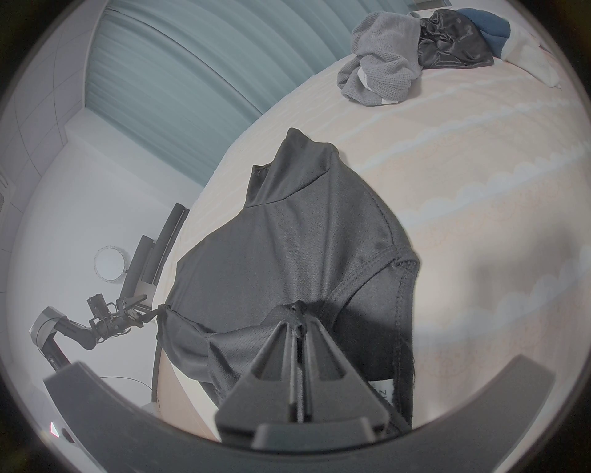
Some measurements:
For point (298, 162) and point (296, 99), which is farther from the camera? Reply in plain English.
Point (296, 99) sits farther back.
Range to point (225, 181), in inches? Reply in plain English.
The camera is 22.2 in from point (225, 181).
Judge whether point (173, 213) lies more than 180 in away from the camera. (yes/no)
no
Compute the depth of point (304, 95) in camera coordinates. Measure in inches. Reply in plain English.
Around 19.2 in.
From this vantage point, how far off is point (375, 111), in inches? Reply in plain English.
It's roughly 6.8 in from the lens.
